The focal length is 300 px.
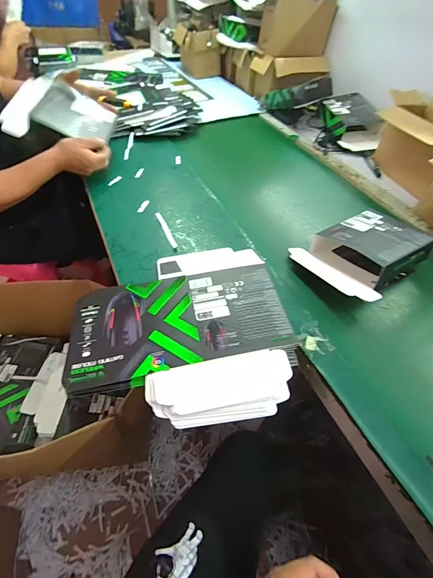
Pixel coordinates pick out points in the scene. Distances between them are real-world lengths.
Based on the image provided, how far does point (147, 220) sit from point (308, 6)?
103.7 centimetres

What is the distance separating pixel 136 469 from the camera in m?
1.045

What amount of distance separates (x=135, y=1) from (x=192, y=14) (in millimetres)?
715

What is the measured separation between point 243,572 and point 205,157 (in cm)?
100.3

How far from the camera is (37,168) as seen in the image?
73.2 centimetres

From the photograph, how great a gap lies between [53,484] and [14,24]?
1.982m

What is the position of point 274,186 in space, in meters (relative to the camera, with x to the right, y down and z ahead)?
(0.176, -0.311, 0.907)

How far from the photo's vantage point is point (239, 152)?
995 mm

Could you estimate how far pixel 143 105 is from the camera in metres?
1.034

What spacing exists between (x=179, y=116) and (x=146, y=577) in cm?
117.0

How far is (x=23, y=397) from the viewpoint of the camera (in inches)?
37.34

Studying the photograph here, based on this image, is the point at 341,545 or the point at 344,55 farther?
the point at 344,55

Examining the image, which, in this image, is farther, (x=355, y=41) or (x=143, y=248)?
(x=355, y=41)

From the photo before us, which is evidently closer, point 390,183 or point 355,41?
point 390,183

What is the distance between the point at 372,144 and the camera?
3.153 feet

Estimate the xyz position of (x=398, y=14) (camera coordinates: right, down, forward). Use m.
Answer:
(0.576, -0.872, 0.948)

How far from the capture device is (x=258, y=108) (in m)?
1.213

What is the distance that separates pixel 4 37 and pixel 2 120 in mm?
1036

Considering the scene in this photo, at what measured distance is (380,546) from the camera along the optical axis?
1048 mm

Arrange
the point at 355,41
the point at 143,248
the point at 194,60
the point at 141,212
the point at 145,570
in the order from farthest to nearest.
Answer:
the point at 194,60 → the point at 355,41 → the point at 141,212 → the point at 143,248 → the point at 145,570

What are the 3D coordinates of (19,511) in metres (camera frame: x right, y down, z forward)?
(-0.619, 0.697, 0.932)

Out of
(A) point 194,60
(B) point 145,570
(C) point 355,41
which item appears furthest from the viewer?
(A) point 194,60

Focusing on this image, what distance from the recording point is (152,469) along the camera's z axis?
1.049 metres
